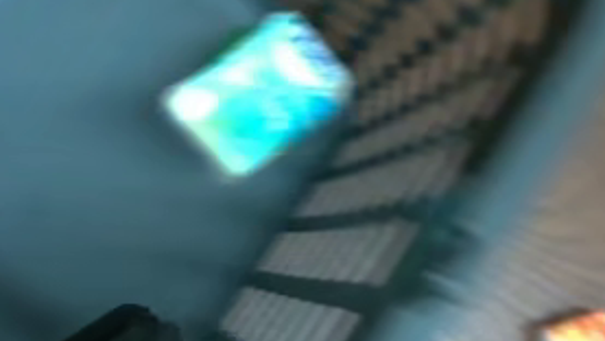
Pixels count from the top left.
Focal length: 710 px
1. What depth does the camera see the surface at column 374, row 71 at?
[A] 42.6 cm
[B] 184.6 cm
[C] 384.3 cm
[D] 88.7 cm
[A] 42.6 cm
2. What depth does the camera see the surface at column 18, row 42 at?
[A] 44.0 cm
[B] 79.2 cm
[A] 44.0 cm
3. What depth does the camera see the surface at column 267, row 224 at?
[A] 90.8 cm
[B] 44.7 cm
[B] 44.7 cm
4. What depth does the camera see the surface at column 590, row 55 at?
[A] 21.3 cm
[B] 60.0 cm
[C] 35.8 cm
[A] 21.3 cm
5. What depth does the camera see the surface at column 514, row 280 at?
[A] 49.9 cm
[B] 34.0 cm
[A] 49.9 cm
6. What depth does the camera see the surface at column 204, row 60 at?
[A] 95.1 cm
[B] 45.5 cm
[B] 45.5 cm
